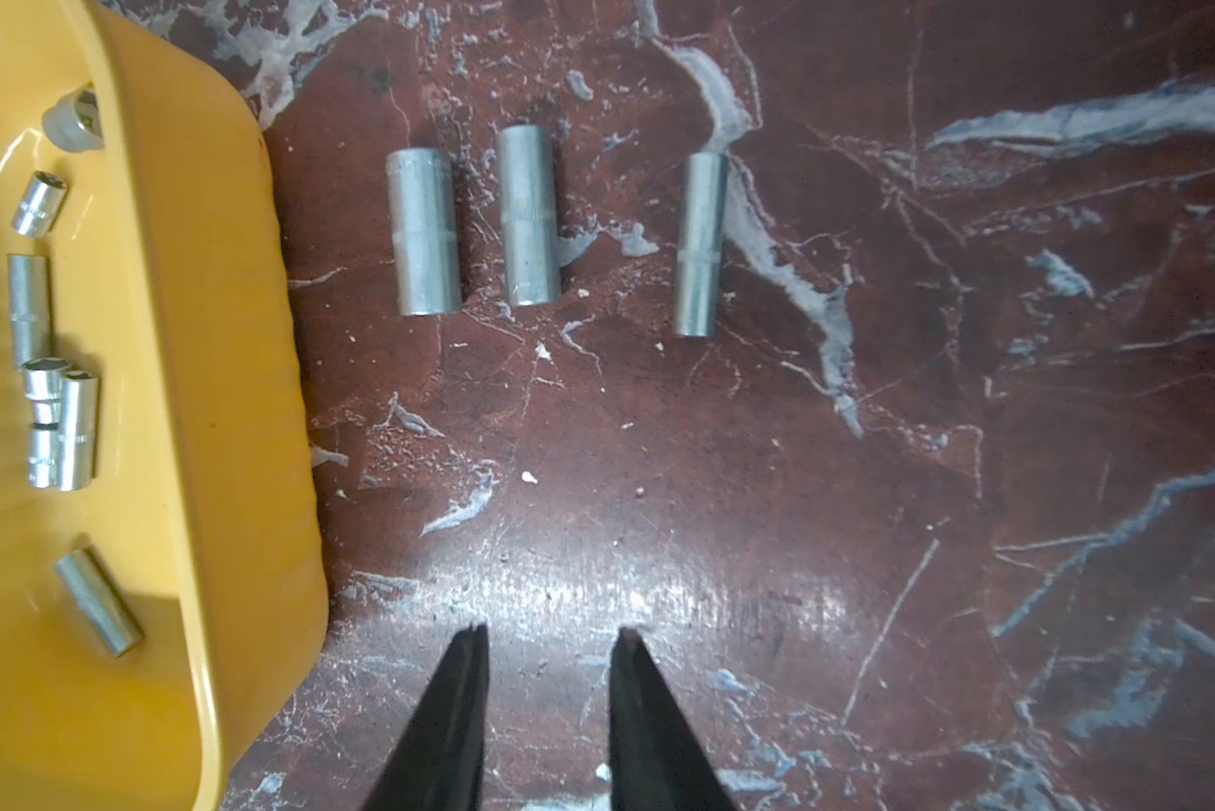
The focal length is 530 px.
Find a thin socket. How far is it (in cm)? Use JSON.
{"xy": [526, 164], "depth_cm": 15.1}
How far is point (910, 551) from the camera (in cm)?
15.0
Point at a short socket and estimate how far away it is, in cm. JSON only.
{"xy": [43, 197], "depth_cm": 20.6}
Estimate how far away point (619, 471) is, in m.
0.170
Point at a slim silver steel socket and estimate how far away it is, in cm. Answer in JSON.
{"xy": [697, 272], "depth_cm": 14.7}
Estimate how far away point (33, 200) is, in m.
0.206
